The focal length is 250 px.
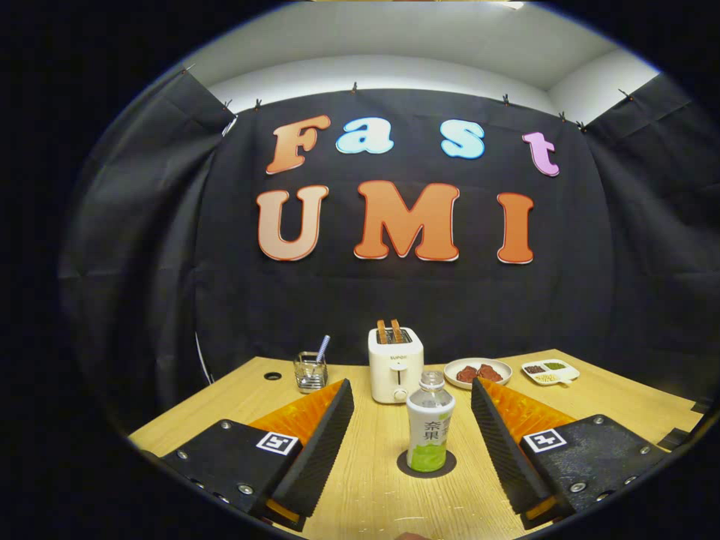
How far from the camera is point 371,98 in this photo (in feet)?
2.892

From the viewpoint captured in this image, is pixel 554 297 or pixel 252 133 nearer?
pixel 554 297

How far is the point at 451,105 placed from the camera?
0.833 metres

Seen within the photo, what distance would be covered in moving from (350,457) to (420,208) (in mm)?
780

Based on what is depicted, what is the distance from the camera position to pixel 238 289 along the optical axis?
2.726 ft

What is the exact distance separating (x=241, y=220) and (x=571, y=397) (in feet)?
3.839

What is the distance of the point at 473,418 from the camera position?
324mm

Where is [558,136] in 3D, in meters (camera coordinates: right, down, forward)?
(0.954, -0.834, 0.767)

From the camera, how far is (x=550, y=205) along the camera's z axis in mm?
742

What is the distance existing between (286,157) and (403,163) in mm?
472

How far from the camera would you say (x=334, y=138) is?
0.853m

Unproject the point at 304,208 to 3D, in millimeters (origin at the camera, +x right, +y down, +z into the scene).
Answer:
(-199, -243, 819)

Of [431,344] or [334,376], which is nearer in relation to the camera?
[334,376]

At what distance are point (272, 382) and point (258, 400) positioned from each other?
0.096 meters

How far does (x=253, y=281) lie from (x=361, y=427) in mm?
671

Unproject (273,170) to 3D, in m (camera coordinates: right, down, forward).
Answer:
(-0.365, -0.447, 0.868)

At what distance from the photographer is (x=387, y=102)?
0.866 meters

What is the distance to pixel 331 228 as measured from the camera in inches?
31.48

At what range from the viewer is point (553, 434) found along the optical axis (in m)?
0.047

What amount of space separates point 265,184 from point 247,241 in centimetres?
25.9

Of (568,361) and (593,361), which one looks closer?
(568,361)
